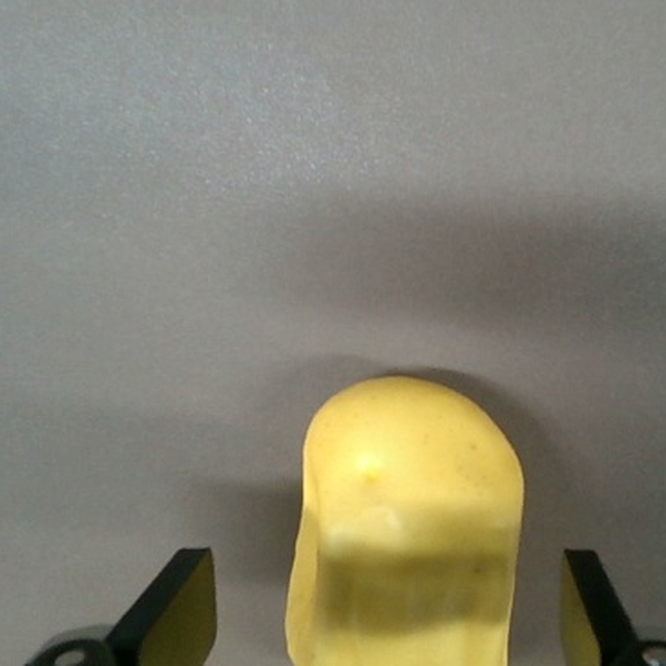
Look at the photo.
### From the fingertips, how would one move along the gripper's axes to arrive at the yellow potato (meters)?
You'd move 0.006 metres right, 0.026 metres up and 0.025 metres back.

